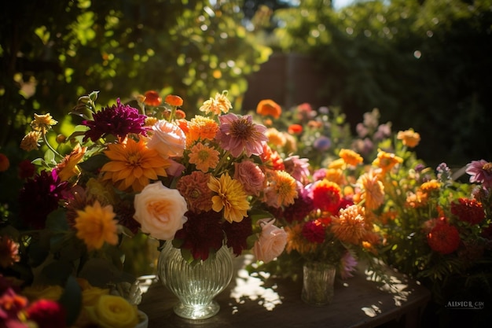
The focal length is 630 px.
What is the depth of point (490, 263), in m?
1.22
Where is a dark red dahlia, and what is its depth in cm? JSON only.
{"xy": [115, 122], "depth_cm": 95.8}
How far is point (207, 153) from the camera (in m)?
0.98
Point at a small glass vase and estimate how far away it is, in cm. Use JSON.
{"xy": [195, 281], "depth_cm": 107.9}
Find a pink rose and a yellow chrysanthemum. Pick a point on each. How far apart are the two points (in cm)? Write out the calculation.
Pink rose: at (160, 211), depth ~ 89.3 cm
Yellow chrysanthemum: at (133, 165), depth ~ 94.7 cm
Offset in the image plane ~ 8.1 cm
Depth offset = 94.7 - 89.3 = 5.4 cm
Distance = sqrt(offset in the image plane**2 + depth offset**2) = sqrt(8.1**2 + 5.4**2) = 9.7 cm
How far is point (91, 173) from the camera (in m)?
0.98
